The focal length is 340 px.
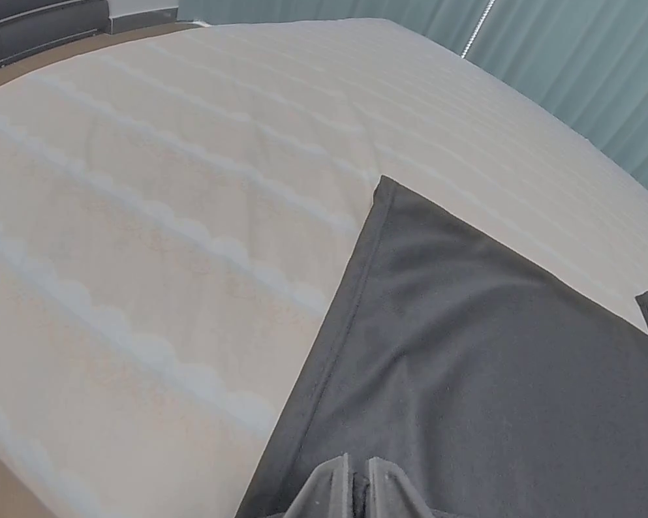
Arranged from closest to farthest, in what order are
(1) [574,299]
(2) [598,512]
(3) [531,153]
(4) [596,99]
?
(2) [598,512] < (1) [574,299] < (3) [531,153] < (4) [596,99]

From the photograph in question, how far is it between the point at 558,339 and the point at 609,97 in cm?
158.6

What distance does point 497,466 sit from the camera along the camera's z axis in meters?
0.15

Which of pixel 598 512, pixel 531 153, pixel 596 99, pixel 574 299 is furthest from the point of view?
pixel 596 99

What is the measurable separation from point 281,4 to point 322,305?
1.97 metres

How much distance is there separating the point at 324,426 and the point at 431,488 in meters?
0.06

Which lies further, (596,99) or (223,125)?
(596,99)

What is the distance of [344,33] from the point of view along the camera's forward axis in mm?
751

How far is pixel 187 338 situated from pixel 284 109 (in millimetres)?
289

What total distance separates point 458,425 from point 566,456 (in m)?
0.10

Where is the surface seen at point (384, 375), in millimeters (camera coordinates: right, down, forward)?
(33, 64, 176)

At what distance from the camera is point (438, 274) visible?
9.54 inches

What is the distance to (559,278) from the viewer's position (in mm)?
311

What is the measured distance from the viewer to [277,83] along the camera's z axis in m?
0.41

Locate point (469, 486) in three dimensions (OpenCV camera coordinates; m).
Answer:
(0.074, 0.118, 0.142)

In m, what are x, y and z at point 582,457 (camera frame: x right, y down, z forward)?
(0.179, 0.136, 0.169)

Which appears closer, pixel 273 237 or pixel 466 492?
pixel 466 492

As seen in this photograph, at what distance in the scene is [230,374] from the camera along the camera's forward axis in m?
0.16

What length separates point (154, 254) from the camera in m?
0.19

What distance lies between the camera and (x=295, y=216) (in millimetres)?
250

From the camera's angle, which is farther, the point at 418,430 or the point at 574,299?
the point at 574,299

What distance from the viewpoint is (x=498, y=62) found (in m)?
1.28

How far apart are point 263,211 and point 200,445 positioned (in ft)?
0.53
